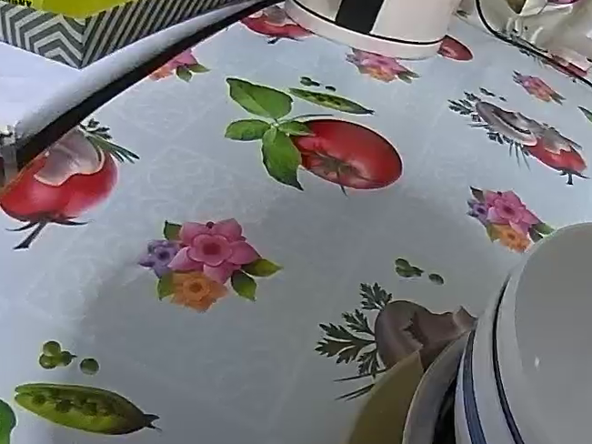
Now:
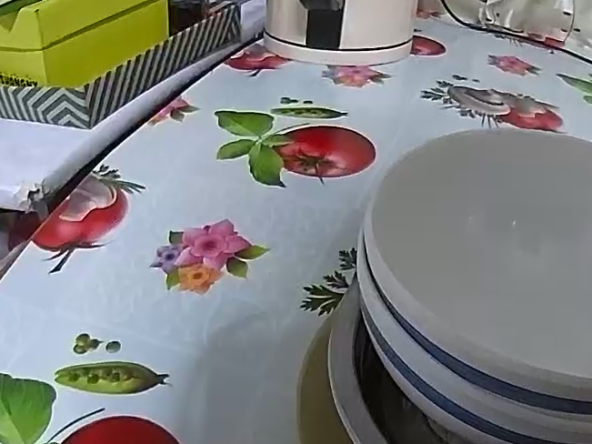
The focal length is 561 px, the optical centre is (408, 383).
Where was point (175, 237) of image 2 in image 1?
[171, 231]
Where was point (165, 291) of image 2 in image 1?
[155, 301]
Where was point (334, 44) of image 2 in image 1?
[364, 26]
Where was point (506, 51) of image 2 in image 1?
[530, 70]
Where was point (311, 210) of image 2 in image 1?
[330, 225]
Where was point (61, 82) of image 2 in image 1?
[59, 8]
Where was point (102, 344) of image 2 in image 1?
[75, 360]
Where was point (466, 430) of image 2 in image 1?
out of view
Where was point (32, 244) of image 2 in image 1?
out of view
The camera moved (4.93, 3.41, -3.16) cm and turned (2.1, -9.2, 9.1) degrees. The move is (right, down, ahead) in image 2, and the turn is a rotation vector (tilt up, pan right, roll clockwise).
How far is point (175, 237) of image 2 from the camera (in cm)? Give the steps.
Same point in image 1: (171, 231)
Lens distortion: too large to triangulate
Depth by eye ≈ 27.9 cm
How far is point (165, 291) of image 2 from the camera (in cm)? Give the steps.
Same point in image 1: (155, 301)
Lens distortion: too large to triangulate
Depth by eye ≈ 25.6 cm
